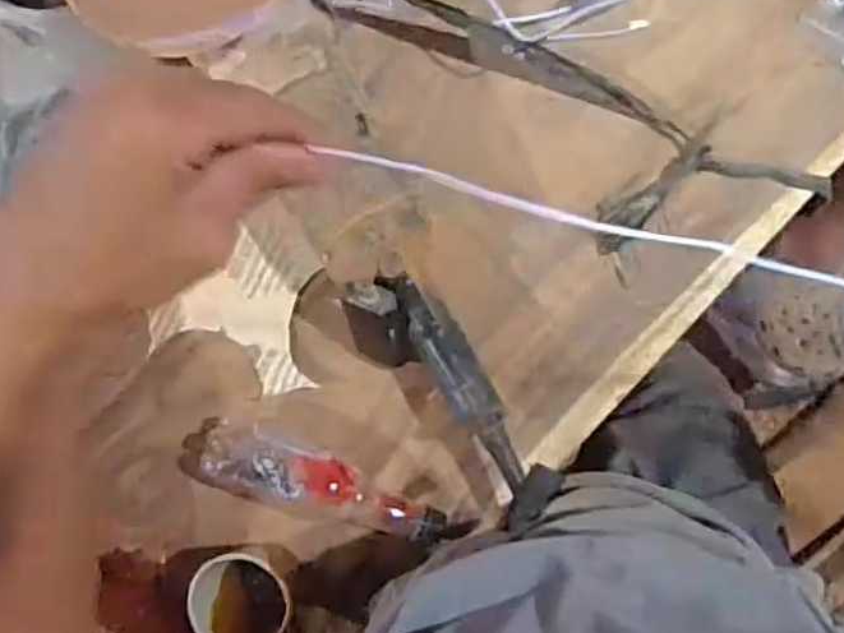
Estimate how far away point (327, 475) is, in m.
0.627
